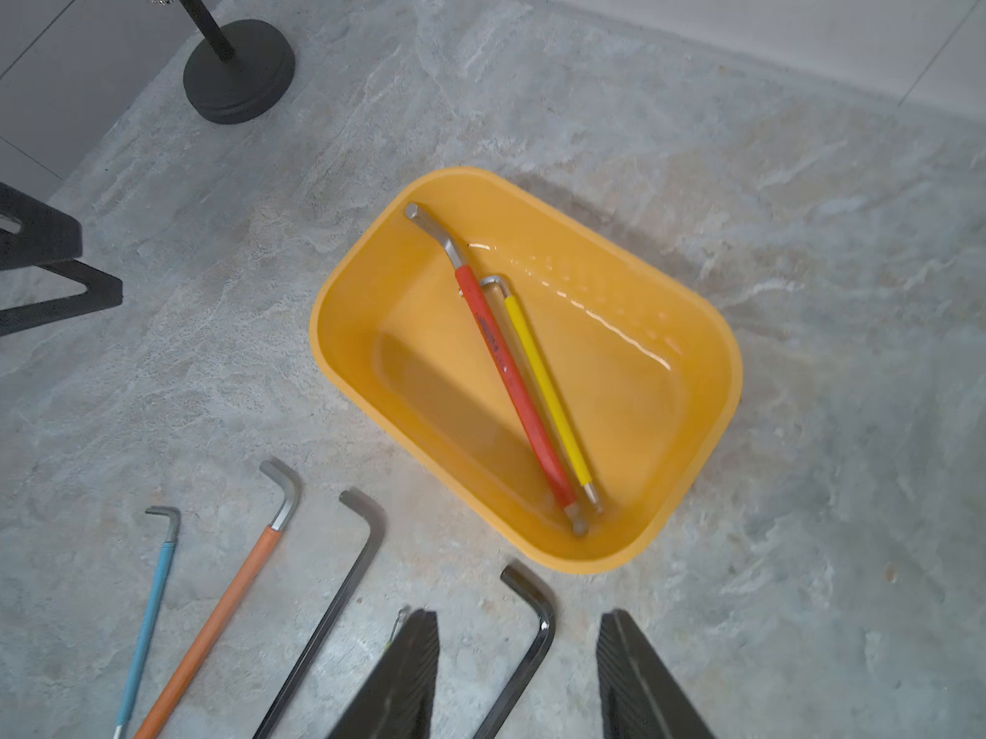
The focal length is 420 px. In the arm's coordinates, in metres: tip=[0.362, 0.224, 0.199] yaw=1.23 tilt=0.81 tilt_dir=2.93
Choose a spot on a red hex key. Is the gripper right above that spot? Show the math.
Red hex key: at (512, 383)
Spot straight below the gripper: (561, 571)
Error right in the picture ≈ -0.032 m
Error up in the picture ≈ 0.116 m
Picture right, in the arm's axes = (cos(yaw), sin(yaw)) = (cos(1.23), sin(1.23)) = (0.334, 0.942)
Picture up, in the arm's axes = (-sin(yaw), cos(yaw)) = (-0.942, 0.334)
Move = error right · picture right + error up · picture up = -0.032 · (0.334, 0.942) + 0.116 · (-0.942, 0.334) = (-0.120, 0.009) m
New position = tip + move = (0.362, 0.224) + (-0.120, 0.009) = (0.242, 0.233) m
Distance to move = √((-0.120)² + 0.009²) = 0.120 m
Lined up (within 0.02 m)? 0.120 ≥ 0.02, so no
